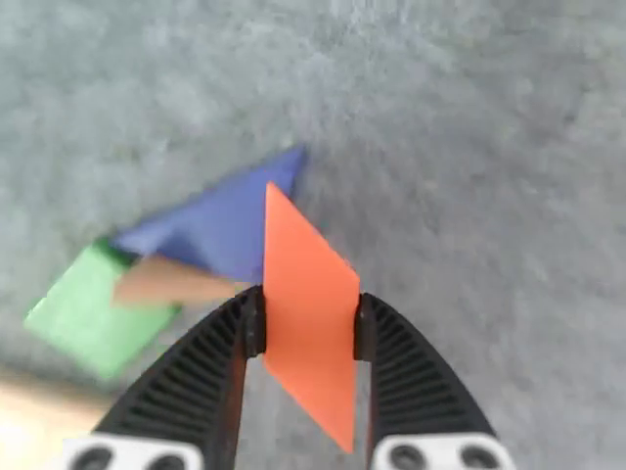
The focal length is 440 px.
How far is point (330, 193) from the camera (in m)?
0.154
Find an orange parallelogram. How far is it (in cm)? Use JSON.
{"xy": [308, 324], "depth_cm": 12.2}
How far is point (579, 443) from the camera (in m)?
0.190
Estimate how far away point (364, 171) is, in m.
0.154
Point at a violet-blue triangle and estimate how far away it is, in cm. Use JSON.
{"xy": [220, 230], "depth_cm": 15.0}
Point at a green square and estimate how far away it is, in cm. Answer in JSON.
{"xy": [93, 308], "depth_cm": 14.9}
